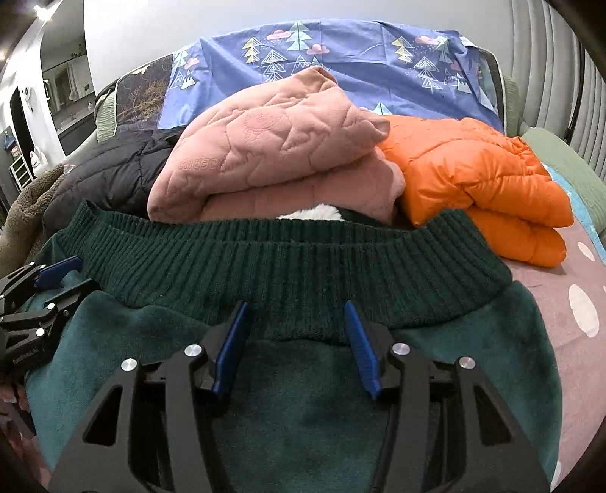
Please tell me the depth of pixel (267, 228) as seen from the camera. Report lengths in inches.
6.0 inches

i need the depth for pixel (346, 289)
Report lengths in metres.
0.129 metres

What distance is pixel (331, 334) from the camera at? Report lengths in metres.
0.116 metres

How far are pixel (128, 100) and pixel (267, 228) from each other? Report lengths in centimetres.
141.7 centimetres

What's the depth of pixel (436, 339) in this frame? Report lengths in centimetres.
10.5 centimetres

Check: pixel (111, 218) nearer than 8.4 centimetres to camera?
no

